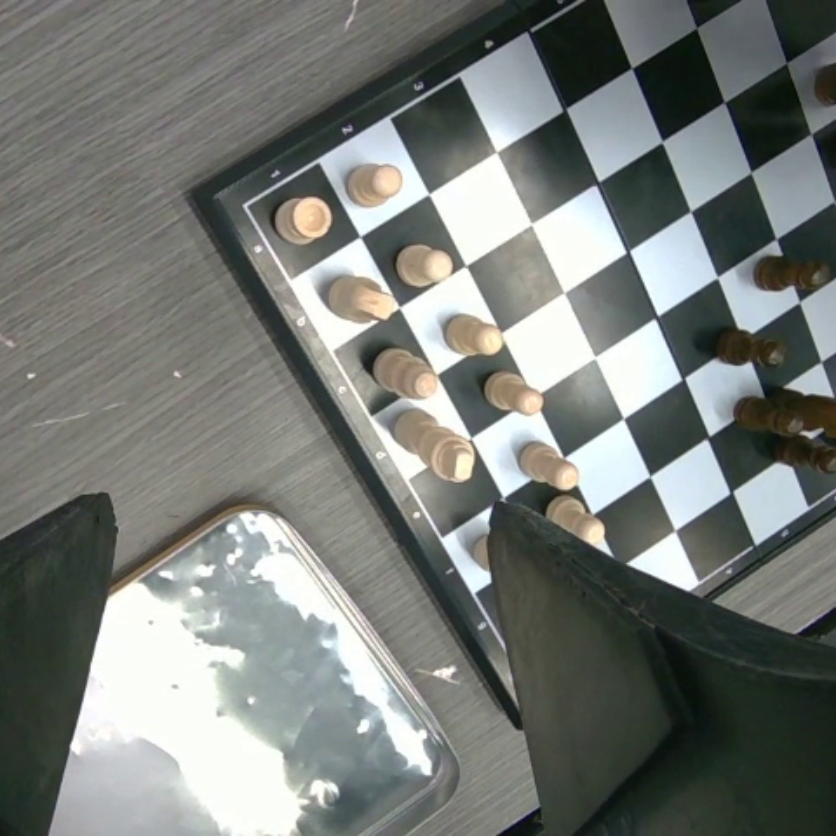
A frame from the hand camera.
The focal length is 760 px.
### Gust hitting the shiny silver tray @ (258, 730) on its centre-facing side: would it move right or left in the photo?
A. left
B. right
A

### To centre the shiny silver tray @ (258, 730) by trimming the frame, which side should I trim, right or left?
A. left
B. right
B

